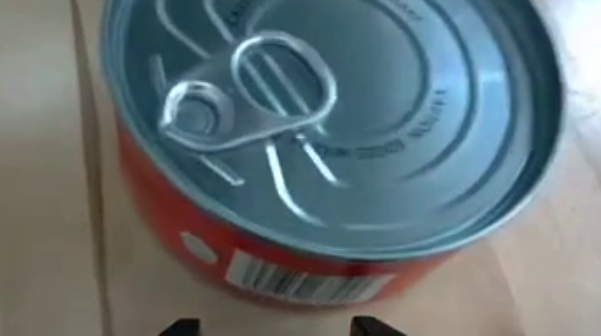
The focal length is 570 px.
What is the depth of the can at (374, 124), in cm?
10.0
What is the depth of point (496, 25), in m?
0.107
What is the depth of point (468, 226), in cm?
9.3
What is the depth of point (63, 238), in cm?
12.0
